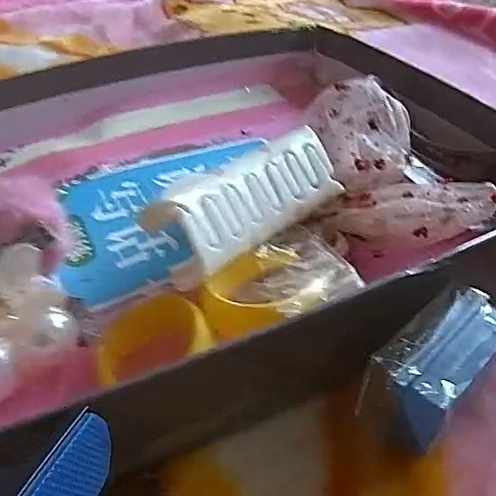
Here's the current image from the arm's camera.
Measured across, the small blue box @ (437, 368) comes to 2.4 cm.
The range from the camera to the small blue box @ (437, 368) is 14.4 cm.
The dark shallow box @ (242, 359) and the small blue box @ (437, 368) sit about 5.1 cm from each other.
The actual length of the small blue box @ (437, 368) is close to 5.2 cm.
Measured from the camera, the white comb is 16.6 cm away.
